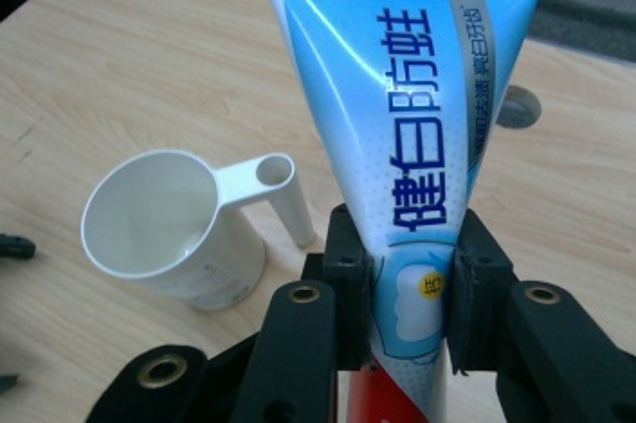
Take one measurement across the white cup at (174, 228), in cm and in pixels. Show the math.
Actual span ≈ 13.6 cm
Edges: (81, 225), (314, 233)
Apparent span = √((314 - 81)² + (233 - 225)²) = 233 px
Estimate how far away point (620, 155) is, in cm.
31.4
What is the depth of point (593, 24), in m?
1.22
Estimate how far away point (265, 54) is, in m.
0.39
